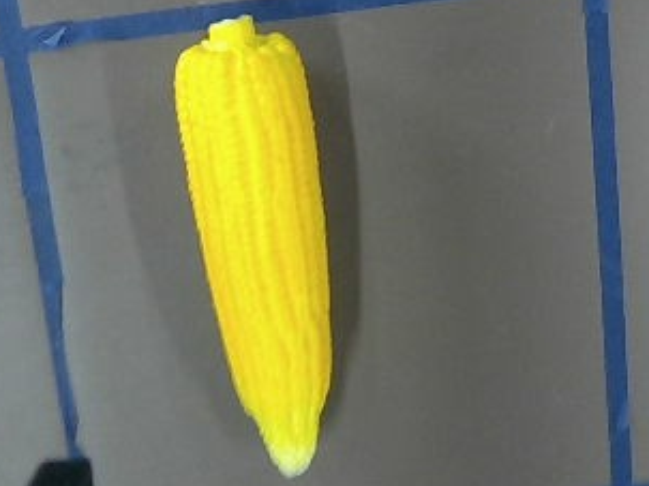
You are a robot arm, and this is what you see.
> Before the grasp: does the whole corn cob fit within a 6.1 centimeters grip aperture?
yes
> In this picture, how far from the camera is the whole corn cob? Measure in centimeters.
36.1
> Tell me how long the whole corn cob is, end to end. Measure in centimeters.
18.8
